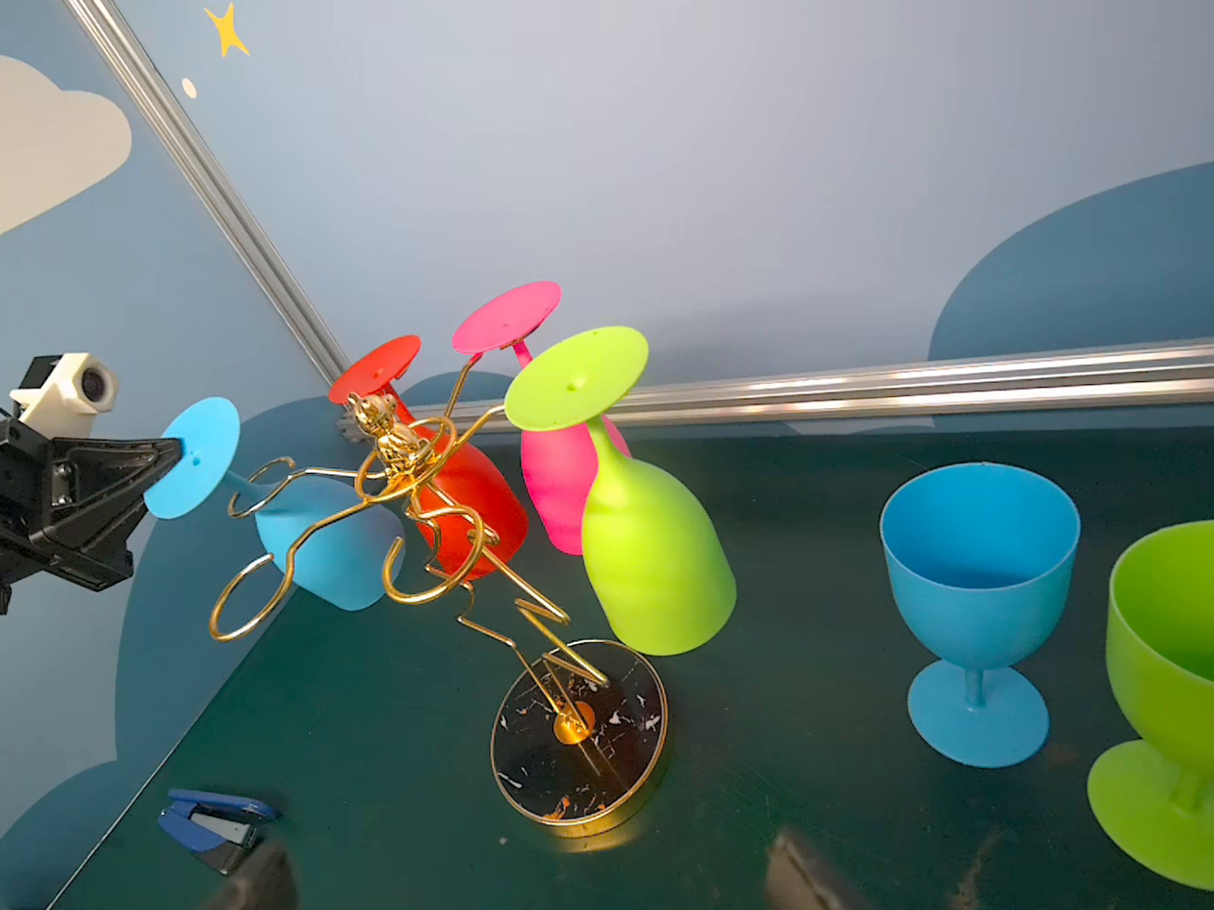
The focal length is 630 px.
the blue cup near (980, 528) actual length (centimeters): 18
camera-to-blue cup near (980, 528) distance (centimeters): 36
